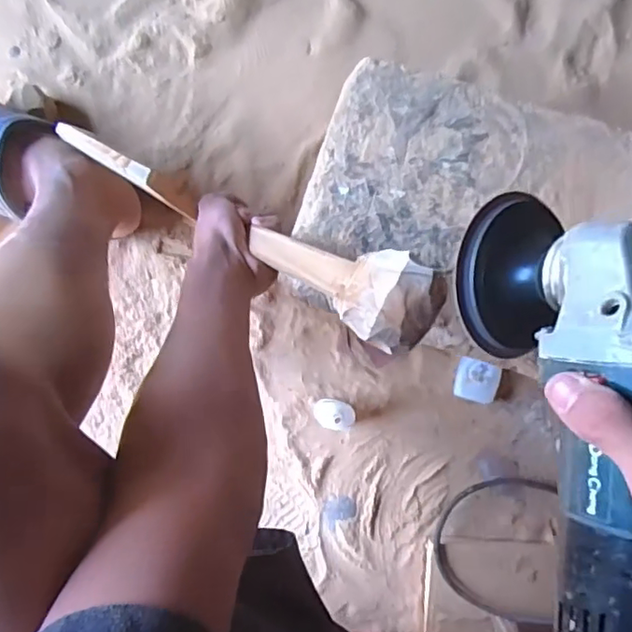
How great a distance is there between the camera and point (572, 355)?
0.296 metres

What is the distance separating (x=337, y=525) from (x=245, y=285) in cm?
32.5

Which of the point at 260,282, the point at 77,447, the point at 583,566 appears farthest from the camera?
the point at 260,282

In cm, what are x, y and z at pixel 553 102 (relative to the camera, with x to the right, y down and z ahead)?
(24.7, -22.0, 67.3)

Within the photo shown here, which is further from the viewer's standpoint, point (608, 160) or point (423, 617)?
point (423, 617)

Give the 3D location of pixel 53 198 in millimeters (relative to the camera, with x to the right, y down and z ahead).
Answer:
(-224, -97, 489)

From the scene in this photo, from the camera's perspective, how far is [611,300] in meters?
0.283

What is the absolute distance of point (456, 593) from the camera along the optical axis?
636 millimetres

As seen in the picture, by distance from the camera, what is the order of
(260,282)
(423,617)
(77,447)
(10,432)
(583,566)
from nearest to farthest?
(10,432) → (77,447) → (583,566) → (260,282) → (423,617)

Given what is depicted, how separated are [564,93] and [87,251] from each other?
0.532 meters

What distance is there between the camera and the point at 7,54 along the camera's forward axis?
0.655 meters

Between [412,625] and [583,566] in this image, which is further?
[412,625]

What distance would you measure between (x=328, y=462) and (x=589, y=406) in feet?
1.374

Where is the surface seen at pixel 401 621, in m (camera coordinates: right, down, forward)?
(0.099, 0.360, 0.654)

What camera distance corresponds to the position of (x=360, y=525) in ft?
2.141

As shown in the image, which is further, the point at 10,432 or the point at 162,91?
the point at 162,91

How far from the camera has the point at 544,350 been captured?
0.310 meters

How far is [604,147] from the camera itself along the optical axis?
514 millimetres

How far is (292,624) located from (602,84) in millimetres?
625

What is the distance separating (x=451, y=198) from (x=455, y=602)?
0.438 meters

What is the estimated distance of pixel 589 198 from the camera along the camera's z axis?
20.07 inches

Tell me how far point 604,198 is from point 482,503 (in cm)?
33.9

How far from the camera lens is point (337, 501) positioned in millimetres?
651
